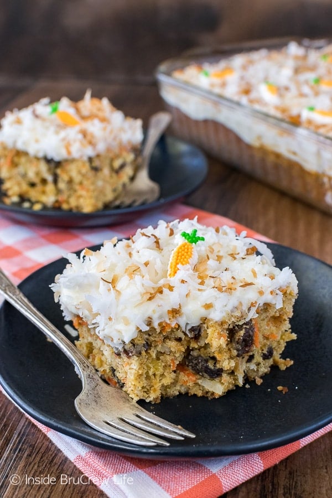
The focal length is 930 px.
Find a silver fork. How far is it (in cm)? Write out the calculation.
Position in the image: (142, 177)
Endpoints: (132, 205), (163, 110)
Apparent size = √((163 - 132)² + (205 - 110)²) = 100 px
Real size ≈ 5.5 cm
Depth = focal length · real size / apparent size = 930 · 5.5 / 100 = 51.1 cm
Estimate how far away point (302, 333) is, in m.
0.368
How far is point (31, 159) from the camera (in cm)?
50.0
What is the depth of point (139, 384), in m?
0.336
